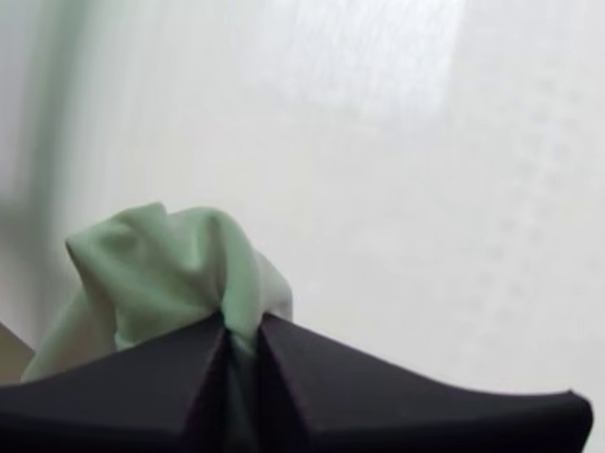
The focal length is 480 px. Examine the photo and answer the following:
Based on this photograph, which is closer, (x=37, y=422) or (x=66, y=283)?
(x=37, y=422)

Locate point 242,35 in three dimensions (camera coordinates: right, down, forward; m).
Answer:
(-0.070, -0.235, 0.556)

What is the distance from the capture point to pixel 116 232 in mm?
108

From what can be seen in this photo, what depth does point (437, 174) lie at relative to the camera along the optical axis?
1.688 ft

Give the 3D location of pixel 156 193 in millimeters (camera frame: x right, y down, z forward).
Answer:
(-200, -45, 638)

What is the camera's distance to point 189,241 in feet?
0.359

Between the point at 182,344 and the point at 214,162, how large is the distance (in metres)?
0.540

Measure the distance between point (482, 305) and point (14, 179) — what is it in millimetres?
756

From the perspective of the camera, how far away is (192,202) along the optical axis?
0.622 meters

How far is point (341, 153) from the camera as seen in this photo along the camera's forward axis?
1.794ft

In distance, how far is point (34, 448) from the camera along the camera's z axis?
0.036m

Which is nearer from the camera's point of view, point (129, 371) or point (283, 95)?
point (129, 371)

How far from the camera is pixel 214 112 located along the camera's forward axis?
0.588m

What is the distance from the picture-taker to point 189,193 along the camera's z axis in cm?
62.0

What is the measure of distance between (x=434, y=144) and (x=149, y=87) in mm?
381

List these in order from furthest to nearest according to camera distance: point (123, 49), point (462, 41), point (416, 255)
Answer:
point (123, 49) > point (416, 255) > point (462, 41)

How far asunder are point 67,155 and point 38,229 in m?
0.151

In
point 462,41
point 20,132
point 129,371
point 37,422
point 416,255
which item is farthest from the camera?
point 20,132

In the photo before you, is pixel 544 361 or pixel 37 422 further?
pixel 544 361

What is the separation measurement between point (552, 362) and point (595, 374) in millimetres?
63

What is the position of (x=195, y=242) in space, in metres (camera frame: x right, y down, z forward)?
(-0.025, 0.004, 0.110)

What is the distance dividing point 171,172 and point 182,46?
17.0 centimetres

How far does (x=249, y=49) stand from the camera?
55.7cm
